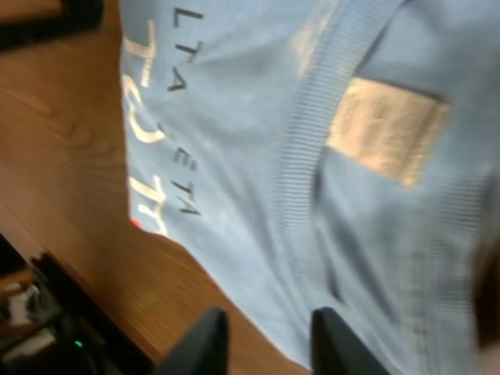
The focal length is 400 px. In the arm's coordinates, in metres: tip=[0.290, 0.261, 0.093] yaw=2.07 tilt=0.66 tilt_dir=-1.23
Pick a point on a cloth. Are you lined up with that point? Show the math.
Cloth: at (318, 226)
Spot straight below the gripper: (377, 232)
Offset right in the picture ≈ -0.023 m
Offset up in the picture ≈ -0.002 m
Picture right, in the arm's axes = (cos(yaw), sin(yaw)) = (cos(2.07), sin(2.07)) = (-0.479, 0.878)
Picture up, in the arm's axes = (-sin(yaw), cos(yaw)) = (-0.878, -0.479)
Move = offset right * picture right + offset up * picture up = -0.023 * (-0.479, 0.878) + (-0.002) * (-0.878, -0.479) = (0.013, -0.019) m
Target = tip + move = (0.290, 0.261) + (0.013, -0.019) = (0.303, 0.242) m
Length of the move = sqrt(0.013^2 + (-0.019)^2) = 0.023 m
Lined up (within 0.02 m)? 0.023 >= 0.02, so no
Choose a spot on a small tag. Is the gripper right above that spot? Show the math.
Small tag: at (388, 119)
Spot straight below the gripper: (377, 232)
Offset right in the picture ≈ 0.001 m
Offset up in the picture ≈ 0.043 m
Picture right, in the arm's axes = (cos(yaw), sin(yaw)) = (cos(2.07), sin(2.07)) = (-0.479, 0.878)
Picture up, in the arm's axes = (-sin(yaw), cos(yaw)) = (-0.878, -0.479)
Move = offset right * picture right + offset up * picture up = 0.001 * (-0.479, 0.878) + 0.043 * (-0.878, -0.479) = (-0.038, -0.020) m
Target = tip + move = (0.290, 0.261) + (-0.038, -0.020) = (0.252, 0.241) m
Length of the move = sqrt((-0.038)^2 + (-0.020)^2) = 0.043 m
Lined up (within 0.02 m)? 0.043 >= 0.02, so no
